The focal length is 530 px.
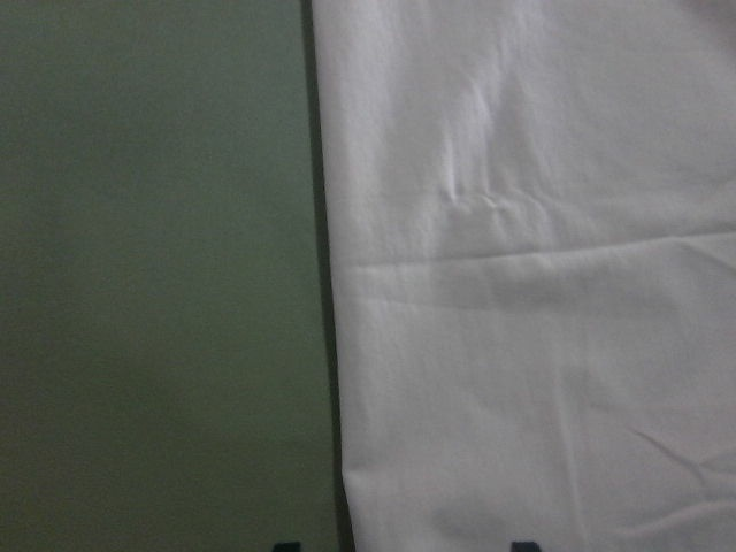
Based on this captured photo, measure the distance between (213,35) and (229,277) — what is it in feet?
0.264

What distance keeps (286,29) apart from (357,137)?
0.044 metres

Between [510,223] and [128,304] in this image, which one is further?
[510,223]

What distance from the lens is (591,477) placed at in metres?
0.174

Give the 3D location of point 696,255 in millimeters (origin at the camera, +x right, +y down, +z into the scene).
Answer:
(117, -8, 190)

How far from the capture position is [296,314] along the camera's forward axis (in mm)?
168

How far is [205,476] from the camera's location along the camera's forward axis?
158 millimetres

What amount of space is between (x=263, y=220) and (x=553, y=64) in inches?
4.61

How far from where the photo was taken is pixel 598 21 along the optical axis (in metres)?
0.196

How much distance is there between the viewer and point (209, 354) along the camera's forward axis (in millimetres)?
162

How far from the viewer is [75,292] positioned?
159mm

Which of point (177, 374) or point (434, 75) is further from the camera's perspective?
point (434, 75)

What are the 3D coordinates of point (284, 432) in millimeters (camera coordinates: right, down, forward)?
(-26, 47, 163)

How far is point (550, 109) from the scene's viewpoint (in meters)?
0.189

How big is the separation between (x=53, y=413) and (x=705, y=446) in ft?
0.682

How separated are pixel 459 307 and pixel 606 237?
0.193 ft

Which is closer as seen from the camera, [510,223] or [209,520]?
[209,520]

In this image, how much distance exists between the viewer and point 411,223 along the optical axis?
0.581ft

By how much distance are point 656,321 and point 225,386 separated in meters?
0.145

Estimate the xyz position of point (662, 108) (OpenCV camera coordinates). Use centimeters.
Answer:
(10.8, -6.3, 19.5)

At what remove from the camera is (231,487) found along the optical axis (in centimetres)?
15.8
